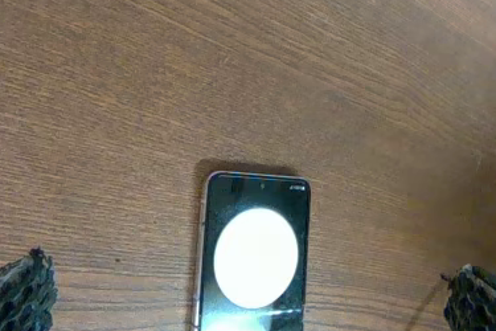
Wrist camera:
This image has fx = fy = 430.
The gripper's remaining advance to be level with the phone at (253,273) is 4.5 inches.
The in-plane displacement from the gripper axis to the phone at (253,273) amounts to 0.1 inches to the left and 4.2 inches down.
